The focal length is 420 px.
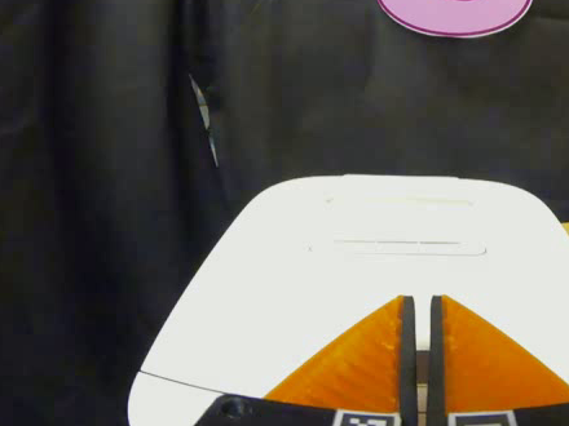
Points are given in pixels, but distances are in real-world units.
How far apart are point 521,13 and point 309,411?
60.9 cm

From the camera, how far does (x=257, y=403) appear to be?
9.2cm

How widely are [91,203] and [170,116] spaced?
19.4cm

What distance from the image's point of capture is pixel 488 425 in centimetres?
7.3

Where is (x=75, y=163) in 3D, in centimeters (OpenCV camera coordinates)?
(-30.6, -5.8, 53.9)

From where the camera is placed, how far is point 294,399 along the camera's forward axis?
0.333ft

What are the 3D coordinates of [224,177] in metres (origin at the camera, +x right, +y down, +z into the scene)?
(-0.106, -0.065, 0.715)

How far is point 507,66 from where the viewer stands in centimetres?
50.6

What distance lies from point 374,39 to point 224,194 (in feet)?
1.28

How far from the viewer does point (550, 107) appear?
517 millimetres

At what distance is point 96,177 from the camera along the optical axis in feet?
1.87

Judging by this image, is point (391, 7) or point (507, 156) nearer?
point (391, 7)

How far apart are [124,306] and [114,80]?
40.2 centimetres

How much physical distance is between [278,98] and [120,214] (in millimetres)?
323

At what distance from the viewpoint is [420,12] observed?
512 mm

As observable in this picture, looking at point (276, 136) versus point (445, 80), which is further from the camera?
point (276, 136)

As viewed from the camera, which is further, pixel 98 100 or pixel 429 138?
pixel 429 138

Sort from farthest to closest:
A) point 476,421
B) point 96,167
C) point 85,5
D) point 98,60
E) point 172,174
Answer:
point 172,174
point 96,167
point 98,60
point 85,5
point 476,421

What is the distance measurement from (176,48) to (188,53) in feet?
0.09

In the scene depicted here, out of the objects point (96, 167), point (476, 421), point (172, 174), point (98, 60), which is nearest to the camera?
point (476, 421)

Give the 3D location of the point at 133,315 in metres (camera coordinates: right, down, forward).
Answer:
(-0.275, 0.211, 0.679)

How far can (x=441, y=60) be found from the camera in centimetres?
54.2

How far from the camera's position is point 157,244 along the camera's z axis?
26.21 inches
